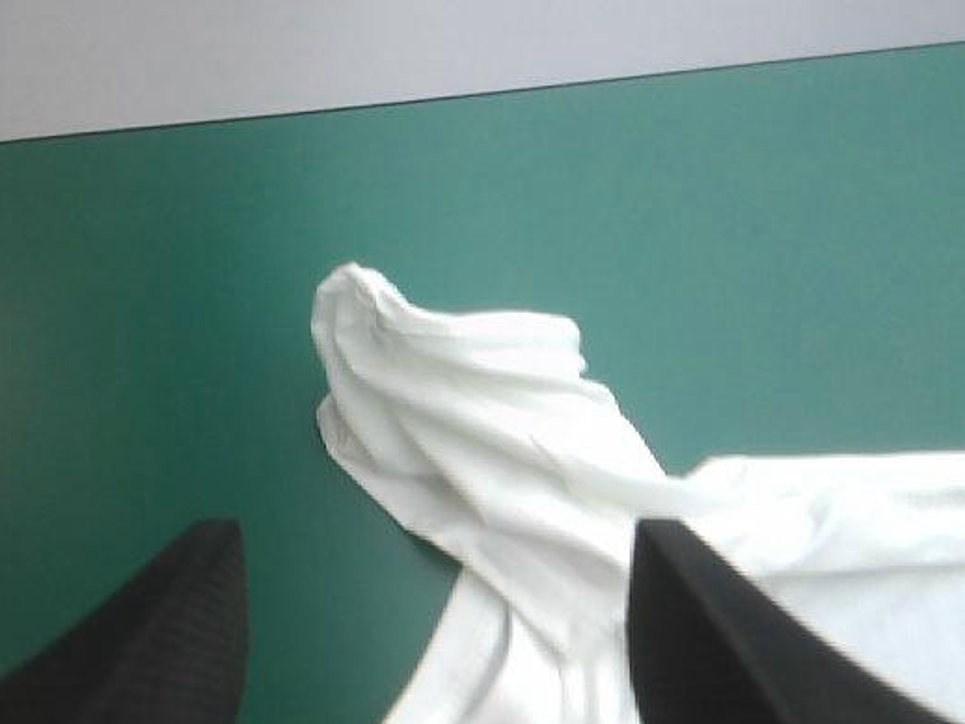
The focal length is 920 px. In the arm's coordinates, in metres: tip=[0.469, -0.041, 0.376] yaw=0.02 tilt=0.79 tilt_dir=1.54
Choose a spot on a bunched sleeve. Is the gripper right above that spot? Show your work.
Bunched sleeve: pixel (461, 434)
Going straight down, the gripper lands at: (415, 709)
Gap right in the picture ≈ 0.022 m
Gap up in the picture ≈ 0.115 m
Picture right, in the arm's axes = (cos(yaw), sin(yaw)) = (cos(0.02), sin(0.02)) = (1.000, 0.020)
Picture up, in the arm's axes = (-sin(yaw), cos(yaw)) = (-0.020, 1.000)
Move = gap right × picture right + gap up × picture up = 0.022 × (1.000, 0.020) + 0.115 × (-0.020, 1.000) = (0.020, 0.115) m
New position = tip + move = (0.469, -0.041) + (0.020, 0.115) = (0.489, 0.074) m
Distance to move = √(0.020² + 0.115²) = 0.117 m
Lined up (within 0.02 m)? 0.117 ≥ 0.02, so no
